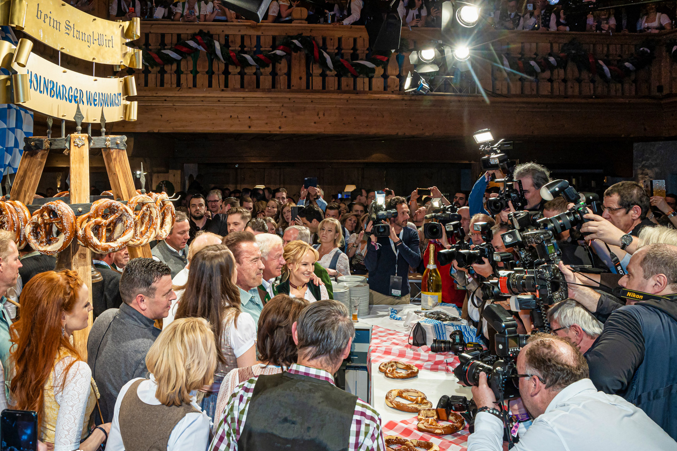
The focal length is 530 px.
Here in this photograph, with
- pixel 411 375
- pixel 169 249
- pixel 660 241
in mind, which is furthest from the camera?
pixel 169 249

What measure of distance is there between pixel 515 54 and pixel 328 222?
5.52 meters

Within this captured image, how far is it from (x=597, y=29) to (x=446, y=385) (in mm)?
8612

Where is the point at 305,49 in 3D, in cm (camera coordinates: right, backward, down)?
(-50, -793, -265)

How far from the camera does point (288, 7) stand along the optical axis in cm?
870

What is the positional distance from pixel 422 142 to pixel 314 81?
10.8 ft

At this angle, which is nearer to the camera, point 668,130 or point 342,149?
point 668,130

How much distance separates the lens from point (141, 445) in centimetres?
171

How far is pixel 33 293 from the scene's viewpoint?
202 centimetres

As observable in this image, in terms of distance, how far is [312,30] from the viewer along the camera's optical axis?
810cm

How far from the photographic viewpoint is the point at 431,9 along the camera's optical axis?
8937 millimetres

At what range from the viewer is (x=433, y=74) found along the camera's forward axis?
287 inches

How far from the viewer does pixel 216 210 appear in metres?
6.46

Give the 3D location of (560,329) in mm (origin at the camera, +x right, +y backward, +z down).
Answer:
(951, -2243, 445)

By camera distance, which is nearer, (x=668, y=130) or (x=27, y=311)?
(x=27, y=311)

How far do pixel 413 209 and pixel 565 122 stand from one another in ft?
11.7

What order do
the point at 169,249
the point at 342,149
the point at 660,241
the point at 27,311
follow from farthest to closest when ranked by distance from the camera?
the point at 342,149, the point at 169,249, the point at 660,241, the point at 27,311

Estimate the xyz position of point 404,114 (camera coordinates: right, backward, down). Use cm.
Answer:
(105, -838, -177)

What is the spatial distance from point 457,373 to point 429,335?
1.51 m

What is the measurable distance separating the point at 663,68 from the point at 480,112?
3.02m

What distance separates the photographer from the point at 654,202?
16.3ft

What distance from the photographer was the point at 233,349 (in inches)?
91.8

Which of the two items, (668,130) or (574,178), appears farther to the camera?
(574,178)
